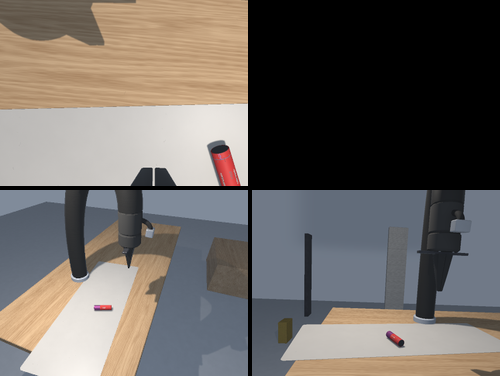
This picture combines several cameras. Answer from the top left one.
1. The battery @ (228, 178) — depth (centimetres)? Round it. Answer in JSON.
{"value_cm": 29}
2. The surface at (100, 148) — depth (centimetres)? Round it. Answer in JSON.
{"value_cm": 32}
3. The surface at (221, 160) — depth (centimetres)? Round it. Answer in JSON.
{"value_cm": 28}
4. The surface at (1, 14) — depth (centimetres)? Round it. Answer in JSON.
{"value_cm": 31}
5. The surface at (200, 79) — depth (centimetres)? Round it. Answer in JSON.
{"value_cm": 29}
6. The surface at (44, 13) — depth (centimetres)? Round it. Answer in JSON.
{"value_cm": 30}
